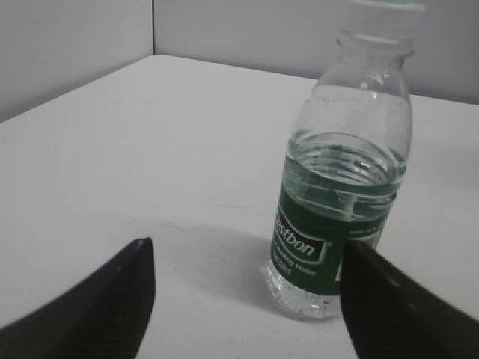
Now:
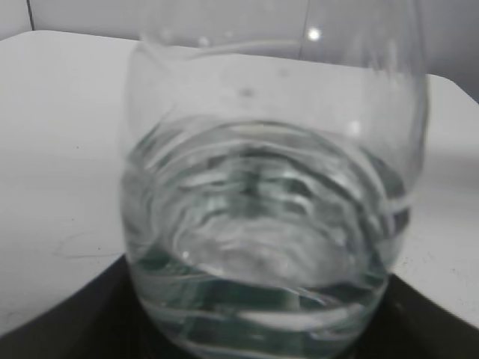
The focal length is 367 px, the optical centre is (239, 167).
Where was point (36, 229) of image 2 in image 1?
[193, 189]
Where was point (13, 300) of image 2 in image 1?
[191, 222]
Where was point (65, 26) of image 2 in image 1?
[178, 52]
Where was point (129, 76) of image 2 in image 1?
[232, 95]
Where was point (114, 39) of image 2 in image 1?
[215, 64]
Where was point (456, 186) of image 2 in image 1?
[475, 190]
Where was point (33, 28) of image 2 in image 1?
[154, 53]
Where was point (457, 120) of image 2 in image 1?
out of view
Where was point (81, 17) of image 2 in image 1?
[192, 46]
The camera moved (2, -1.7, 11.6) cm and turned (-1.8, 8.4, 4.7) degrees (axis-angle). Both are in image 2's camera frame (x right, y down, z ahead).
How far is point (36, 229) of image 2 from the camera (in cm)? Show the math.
Match in image 1: (193, 189)
Lens distortion: small
With the camera's turn undone = (193, 189) rotated by (1.8, -8.4, -4.7) degrees = (139, 184)
Shift in x = 139 - 36 = 103 px
Pixels from centre = 139 - 239 = -100 px
Depth = (focal length * move right - pixels from centre * move ahead) / shift = (367 * 2 - (-100) * 11.6) / 103 = (734 - (-1160)) / 103 = 1894 / 103 = 18.4 cm
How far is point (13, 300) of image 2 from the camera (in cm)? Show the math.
Match in image 1: (191, 222)
Lens distortion: small
With the camera's turn undone = (191, 222) rotated by (1.8, -8.4, -4.7) degrees = (140, 218)
Shift in x = 140 - 13 = 127 px
Pixels from centre = 140 - 239 = -99 px
Depth = (focal length * move right - pixels from centre * move ahead) / shift = (367 * 2 - (-99) * 11.6) / 127 = (734 - (-1148.4)) / 127 = 1882.4 / 127 = 14.8 cm
